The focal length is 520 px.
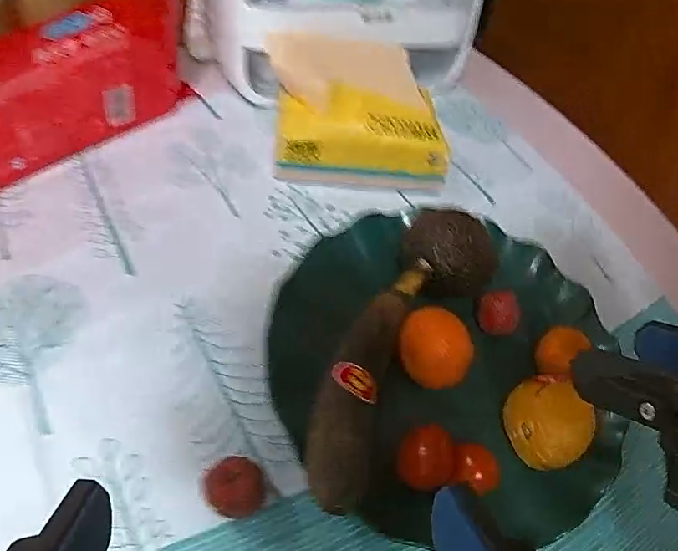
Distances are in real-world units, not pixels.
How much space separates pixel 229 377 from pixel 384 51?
0.308 metres

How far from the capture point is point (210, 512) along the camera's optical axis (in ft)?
0.794

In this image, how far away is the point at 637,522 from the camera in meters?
0.269

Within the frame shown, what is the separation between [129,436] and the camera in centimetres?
26.1

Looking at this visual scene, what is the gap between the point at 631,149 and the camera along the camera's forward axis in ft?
5.298

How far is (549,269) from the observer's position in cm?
35.9

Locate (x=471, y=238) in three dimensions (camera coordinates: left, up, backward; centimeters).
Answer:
(-8.4, 2.4, -31.7)

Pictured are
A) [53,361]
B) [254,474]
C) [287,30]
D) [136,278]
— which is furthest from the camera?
[287,30]

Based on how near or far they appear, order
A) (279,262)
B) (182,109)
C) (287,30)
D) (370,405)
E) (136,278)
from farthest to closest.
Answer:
(182,109) > (287,30) > (279,262) > (136,278) > (370,405)

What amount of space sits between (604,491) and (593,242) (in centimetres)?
24.2

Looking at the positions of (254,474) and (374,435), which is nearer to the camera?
(254,474)

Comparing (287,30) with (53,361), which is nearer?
(53,361)

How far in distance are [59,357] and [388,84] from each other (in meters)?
0.325

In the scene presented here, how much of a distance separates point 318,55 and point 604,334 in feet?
0.977

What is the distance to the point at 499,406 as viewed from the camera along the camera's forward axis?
29.9cm

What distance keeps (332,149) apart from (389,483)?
246 mm

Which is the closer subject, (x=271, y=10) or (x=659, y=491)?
(x=659, y=491)

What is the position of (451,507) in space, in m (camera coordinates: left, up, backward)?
(-0.026, -0.049, -0.101)

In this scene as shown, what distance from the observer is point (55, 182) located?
384 mm

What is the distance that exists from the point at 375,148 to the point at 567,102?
69.65 inches

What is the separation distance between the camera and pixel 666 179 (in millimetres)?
1523

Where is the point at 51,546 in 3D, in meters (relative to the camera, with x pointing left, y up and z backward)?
(0.051, -0.048, -0.072)

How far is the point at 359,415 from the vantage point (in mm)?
246
